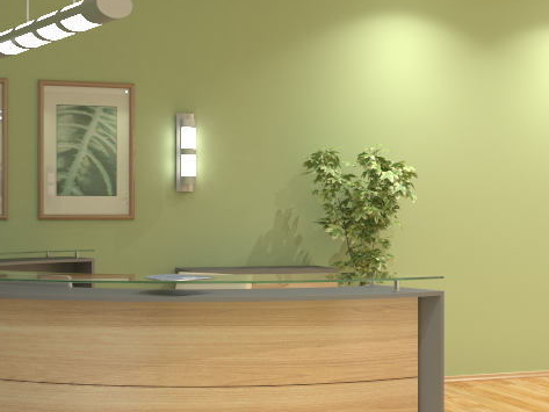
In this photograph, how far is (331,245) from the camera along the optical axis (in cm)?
808

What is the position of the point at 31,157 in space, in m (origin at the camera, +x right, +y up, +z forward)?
(-1.72, 0.35, 7.28)

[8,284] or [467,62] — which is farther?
[467,62]

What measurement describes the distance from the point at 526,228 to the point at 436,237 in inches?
33.3

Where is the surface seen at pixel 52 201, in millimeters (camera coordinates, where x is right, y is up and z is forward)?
(-1586, 33, 7326)

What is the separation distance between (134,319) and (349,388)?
88 centimetres

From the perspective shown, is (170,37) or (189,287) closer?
(189,287)

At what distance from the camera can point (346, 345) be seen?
4.03 m

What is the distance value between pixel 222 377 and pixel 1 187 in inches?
149

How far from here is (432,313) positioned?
417 cm

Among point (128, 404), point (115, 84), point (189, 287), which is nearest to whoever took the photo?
point (128, 404)

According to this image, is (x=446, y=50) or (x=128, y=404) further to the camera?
(x=446, y=50)

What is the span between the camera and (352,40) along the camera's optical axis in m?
8.14

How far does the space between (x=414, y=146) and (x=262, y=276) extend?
4451 millimetres

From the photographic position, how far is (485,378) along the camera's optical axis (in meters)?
8.53

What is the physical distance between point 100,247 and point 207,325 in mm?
3676

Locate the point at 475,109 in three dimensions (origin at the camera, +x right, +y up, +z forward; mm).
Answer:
(1651, 793, 8516)

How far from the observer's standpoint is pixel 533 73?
8.71m

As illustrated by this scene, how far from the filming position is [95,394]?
394cm

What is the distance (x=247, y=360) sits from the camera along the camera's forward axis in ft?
12.9

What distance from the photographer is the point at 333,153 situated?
25.7 feet

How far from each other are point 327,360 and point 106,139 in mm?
3899

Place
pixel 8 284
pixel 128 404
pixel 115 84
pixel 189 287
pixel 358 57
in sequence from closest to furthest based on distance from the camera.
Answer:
1. pixel 128 404
2. pixel 8 284
3. pixel 189 287
4. pixel 115 84
5. pixel 358 57
